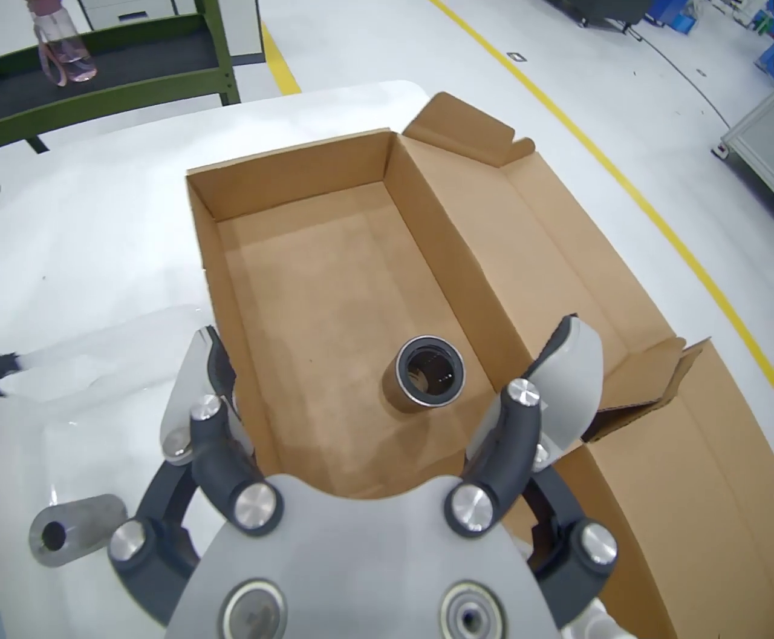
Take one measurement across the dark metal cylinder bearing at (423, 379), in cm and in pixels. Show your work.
Real size: about 5.0 cm
Opposite edges: (415, 337), (429, 408)
Size in pixels = sqrt((429 - 415)^2 + (408 - 337)^2) = 72 px
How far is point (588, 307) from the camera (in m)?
0.334
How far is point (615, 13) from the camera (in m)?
2.272
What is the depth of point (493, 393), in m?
0.271
